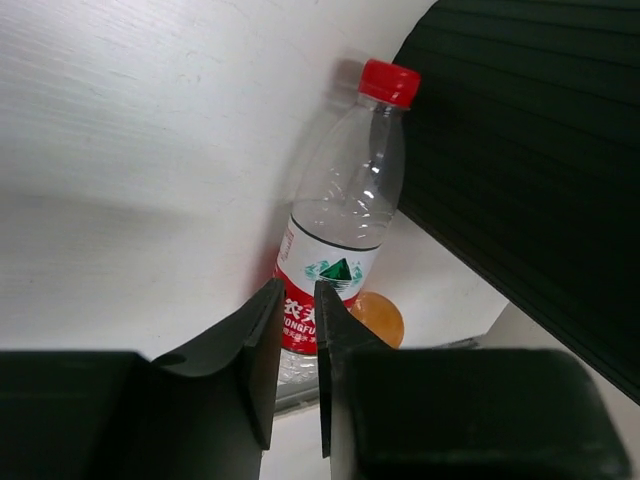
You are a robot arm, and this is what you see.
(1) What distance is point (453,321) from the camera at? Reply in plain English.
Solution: Estimated at 61.6 cm.
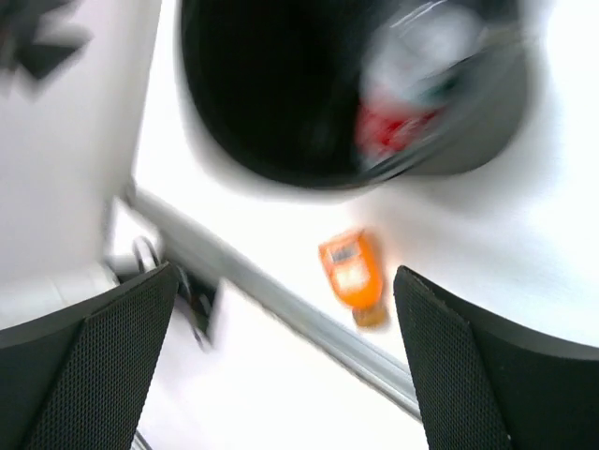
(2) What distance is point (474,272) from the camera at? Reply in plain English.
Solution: Estimated at 40.3 cm.
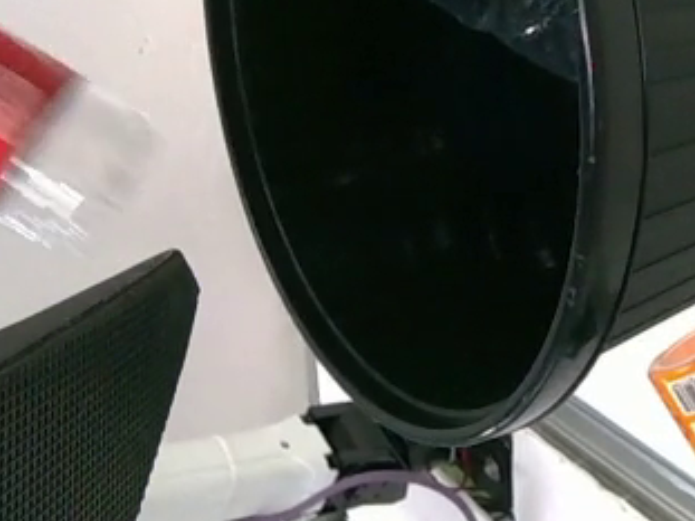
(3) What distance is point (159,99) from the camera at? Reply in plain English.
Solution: Estimated at 93.9 cm.
